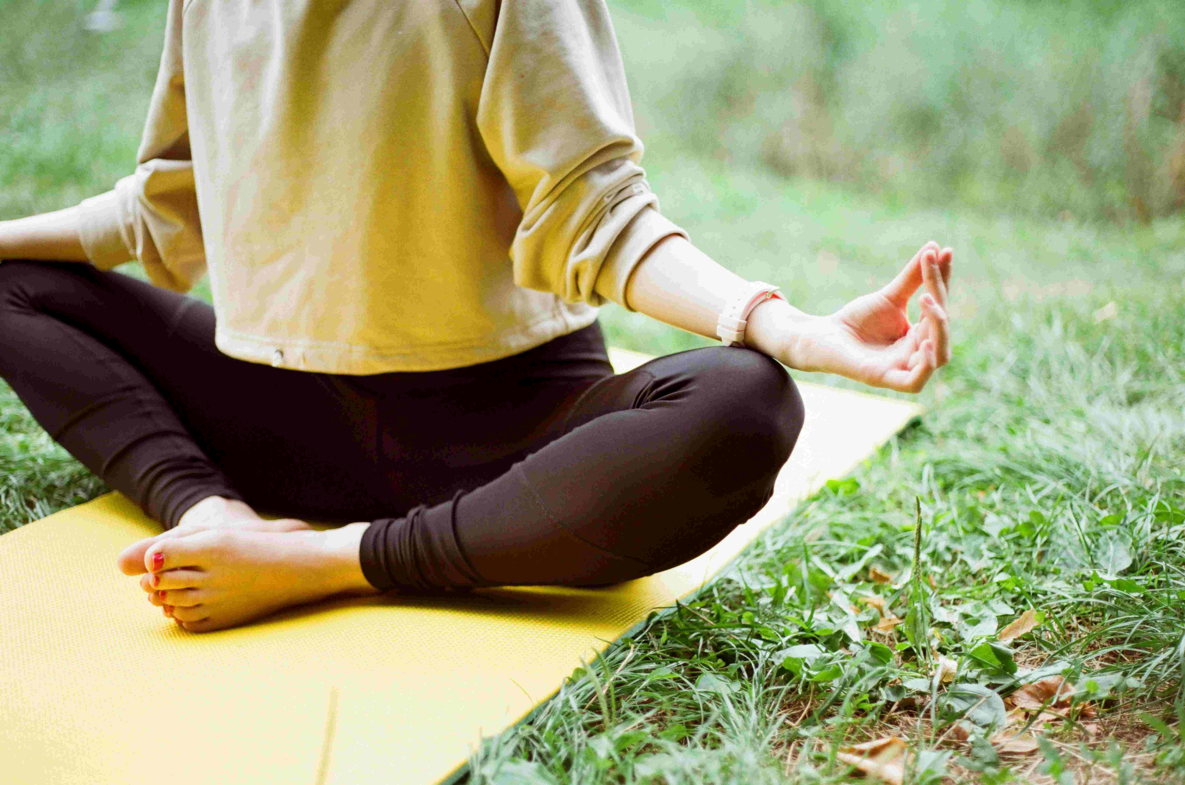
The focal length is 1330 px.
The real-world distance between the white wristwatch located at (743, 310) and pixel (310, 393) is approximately 0.45 metres.
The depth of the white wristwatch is 1.13 metres.
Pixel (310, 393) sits 1.31 metres from the camera.
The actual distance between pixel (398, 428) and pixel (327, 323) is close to 0.12 metres.
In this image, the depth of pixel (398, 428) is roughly 1.27 metres.
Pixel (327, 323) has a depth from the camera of 1.21 metres.
